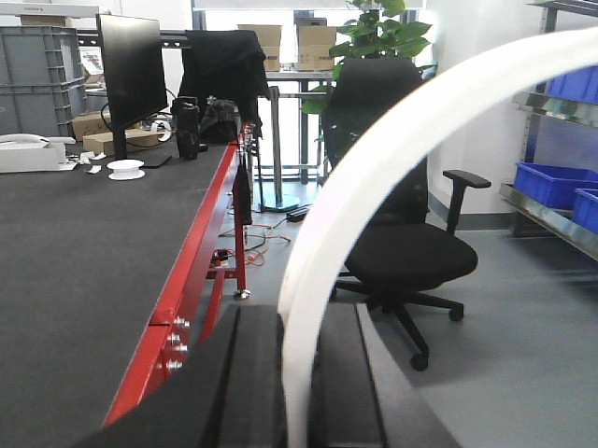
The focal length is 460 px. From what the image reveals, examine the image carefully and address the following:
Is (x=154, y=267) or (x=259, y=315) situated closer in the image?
(x=259, y=315)

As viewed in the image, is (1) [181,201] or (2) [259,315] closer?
(2) [259,315]

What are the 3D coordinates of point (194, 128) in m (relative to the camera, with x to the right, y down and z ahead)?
(-0.327, -0.263, 1.596)

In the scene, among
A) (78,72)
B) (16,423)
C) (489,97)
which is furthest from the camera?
(78,72)

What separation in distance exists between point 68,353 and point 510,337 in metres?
1.823

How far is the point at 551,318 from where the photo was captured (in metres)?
2.050

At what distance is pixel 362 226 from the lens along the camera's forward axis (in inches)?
3.47

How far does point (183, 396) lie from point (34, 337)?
0.663 meters

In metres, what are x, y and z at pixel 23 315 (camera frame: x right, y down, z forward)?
(-0.393, 0.165, 0.689)

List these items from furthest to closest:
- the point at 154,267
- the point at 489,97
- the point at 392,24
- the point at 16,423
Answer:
the point at 392,24, the point at 154,267, the point at 16,423, the point at 489,97

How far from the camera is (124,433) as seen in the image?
2.78 inches

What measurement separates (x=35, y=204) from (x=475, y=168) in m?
2.439

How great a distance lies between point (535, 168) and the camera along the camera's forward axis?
2.609 meters

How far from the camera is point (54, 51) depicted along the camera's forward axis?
172.7 centimetres

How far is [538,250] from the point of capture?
105.98 inches

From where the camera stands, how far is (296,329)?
9.0 centimetres

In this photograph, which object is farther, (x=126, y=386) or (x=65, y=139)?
(x=65, y=139)

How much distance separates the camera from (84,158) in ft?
5.201

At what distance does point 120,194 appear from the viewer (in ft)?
4.106

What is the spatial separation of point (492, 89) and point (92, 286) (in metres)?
0.805

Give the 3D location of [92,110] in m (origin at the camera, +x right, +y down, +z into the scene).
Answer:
(-0.919, -0.437, 2.164)

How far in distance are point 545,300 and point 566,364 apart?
47.6 cm

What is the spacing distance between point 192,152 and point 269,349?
5.173 ft
